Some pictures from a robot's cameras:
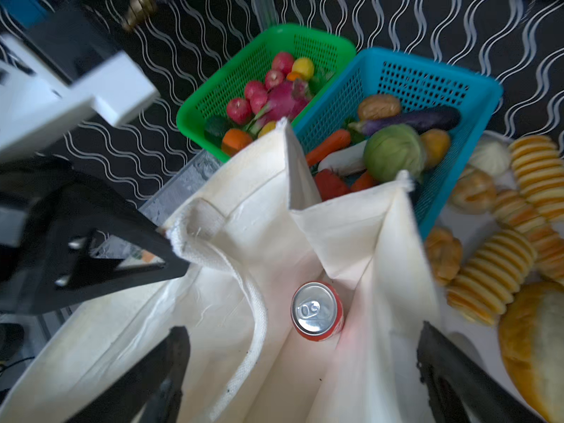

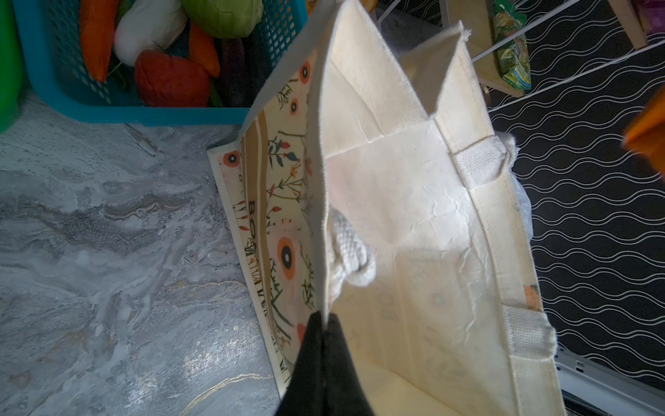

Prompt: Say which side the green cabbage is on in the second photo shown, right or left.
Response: left

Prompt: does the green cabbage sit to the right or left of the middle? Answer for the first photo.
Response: right

